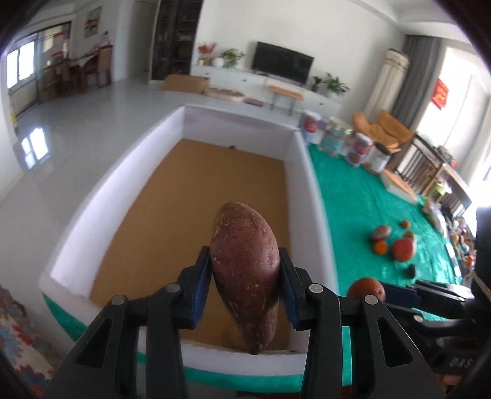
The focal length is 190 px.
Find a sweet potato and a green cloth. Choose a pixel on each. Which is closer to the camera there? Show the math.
Sweet potato: at (244, 254), depth ≈ 10.1 cm
Green cloth: at (357, 201), depth ≈ 46.6 cm
Depths: 10.1 < 46.6
Answer: sweet potato
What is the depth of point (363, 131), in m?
1.715
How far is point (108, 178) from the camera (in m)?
0.224
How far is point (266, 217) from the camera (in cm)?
35.5
